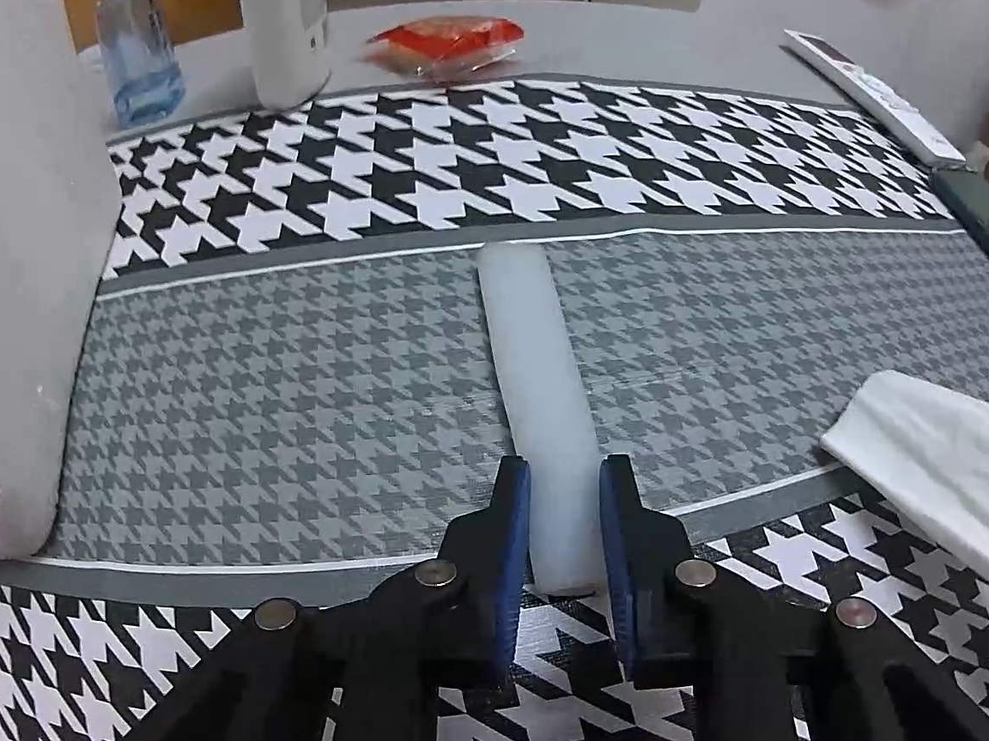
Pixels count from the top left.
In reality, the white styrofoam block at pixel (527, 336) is 2.2 centimetres wide.
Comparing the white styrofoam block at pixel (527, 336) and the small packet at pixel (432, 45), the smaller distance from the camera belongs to the white styrofoam block.
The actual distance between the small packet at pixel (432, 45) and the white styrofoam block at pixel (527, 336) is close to 18.8 centimetres.
